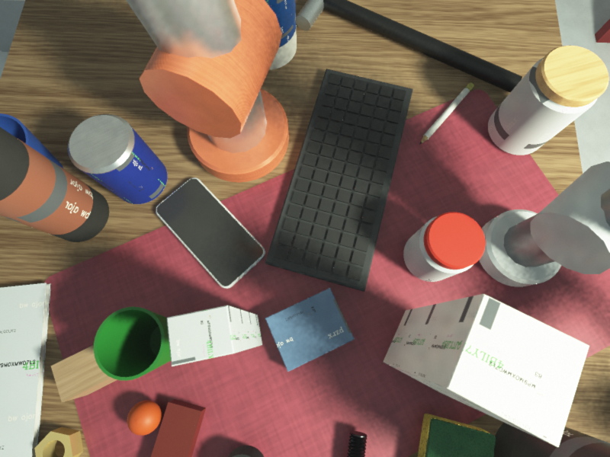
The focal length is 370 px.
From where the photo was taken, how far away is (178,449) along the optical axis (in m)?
0.406

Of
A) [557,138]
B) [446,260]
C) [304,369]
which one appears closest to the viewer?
[446,260]

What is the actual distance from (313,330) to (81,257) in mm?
318

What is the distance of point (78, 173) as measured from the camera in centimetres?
51.9

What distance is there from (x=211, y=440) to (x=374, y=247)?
29.8 centimetres

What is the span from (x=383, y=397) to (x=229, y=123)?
354mm

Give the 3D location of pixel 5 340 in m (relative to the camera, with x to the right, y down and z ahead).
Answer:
(-0.362, 0.136, 0.448)

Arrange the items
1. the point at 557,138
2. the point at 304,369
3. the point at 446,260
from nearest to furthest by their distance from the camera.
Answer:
1. the point at 446,260
2. the point at 304,369
3. the point at 557,138

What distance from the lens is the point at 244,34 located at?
1.122ft

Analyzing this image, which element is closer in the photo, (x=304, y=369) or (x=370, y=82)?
(x=304, y=369)

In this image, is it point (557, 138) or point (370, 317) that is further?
point (557, 138)

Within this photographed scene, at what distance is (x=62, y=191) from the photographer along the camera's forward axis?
1.338ft

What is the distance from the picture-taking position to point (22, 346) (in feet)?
1.465

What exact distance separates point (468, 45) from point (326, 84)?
0.773ft

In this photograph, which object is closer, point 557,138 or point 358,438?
point 358,438

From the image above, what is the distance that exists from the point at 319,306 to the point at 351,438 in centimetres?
14.6

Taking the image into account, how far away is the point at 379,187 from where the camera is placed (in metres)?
0.490

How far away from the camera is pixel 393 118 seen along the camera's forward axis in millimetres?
517

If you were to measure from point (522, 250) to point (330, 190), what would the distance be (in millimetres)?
235

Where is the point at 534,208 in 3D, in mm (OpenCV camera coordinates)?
(309, -27, 498)

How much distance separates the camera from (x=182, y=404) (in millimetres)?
423

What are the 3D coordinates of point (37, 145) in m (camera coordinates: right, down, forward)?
(-0.330, -0.103, 0.457)

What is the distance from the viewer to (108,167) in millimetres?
402
